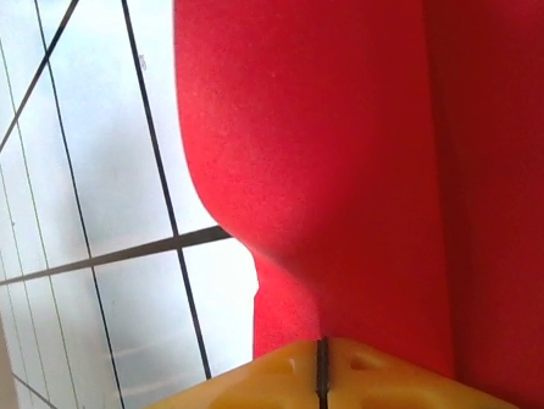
Which has more distance from the camera: pixel x=481, y=178 or pixel x=237, y=342?
Answer:
Pixel x=237, y=342
Say which is nearer to the lens: pixel x=72, y=160 or pixel x=214, y=398.
Answer:
Pixel x=214, y=398
What's the depth of pixel x=416, y=231 in this frame?
Answer:
0.07m
From the camera, how far is pixel x=62, y=6?
Answer:
0.20m
distance from camera to pixel x=323, y=263?
Answer:
0.08m
